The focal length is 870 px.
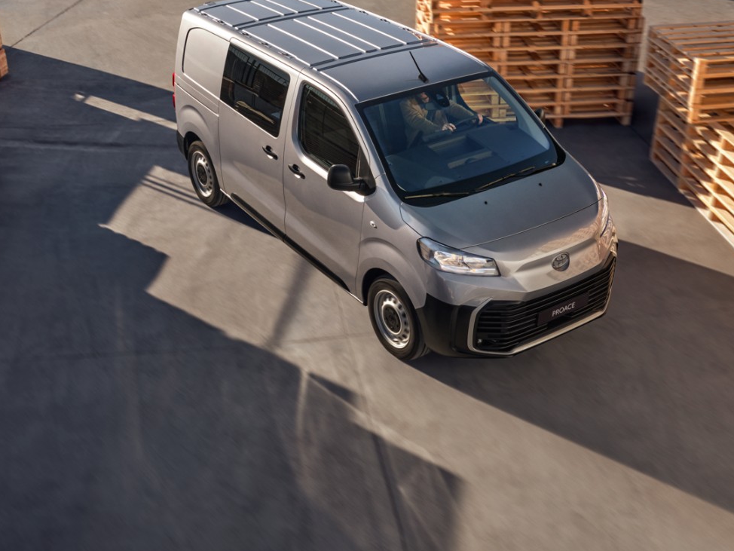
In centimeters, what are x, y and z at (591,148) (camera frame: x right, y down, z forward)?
(272, -154, 1064)

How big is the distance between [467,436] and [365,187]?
6.61 feet

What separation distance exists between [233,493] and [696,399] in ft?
11.5

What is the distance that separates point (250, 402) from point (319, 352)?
0.83 meters

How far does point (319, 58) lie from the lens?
24.2 feet

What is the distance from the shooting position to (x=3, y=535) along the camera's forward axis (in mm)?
5460

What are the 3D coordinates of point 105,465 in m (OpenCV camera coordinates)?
(-1.81, 1.31, 6.00)

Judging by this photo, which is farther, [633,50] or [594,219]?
[633,50]

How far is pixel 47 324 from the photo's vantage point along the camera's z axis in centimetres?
753

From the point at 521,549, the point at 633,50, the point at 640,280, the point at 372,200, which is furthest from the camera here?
the point at 633,50

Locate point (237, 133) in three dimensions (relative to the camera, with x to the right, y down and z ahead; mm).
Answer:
(-1216, -1325, 8143)

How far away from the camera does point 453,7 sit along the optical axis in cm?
1082

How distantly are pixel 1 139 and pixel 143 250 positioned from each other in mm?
3777

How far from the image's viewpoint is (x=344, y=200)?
22.8 feet

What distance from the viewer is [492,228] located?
6438 millimetres

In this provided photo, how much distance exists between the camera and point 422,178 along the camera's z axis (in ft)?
22.1

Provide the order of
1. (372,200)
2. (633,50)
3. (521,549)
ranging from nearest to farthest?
(521,549) < (372,200) < (633,50)

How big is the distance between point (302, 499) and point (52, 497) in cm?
166

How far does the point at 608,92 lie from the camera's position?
11.3 meters

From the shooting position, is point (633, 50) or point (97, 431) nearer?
point (97, 431)

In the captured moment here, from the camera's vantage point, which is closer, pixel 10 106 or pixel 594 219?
pixel 594 219

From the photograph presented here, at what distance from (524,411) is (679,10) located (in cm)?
1140

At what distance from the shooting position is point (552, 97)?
36.7ft
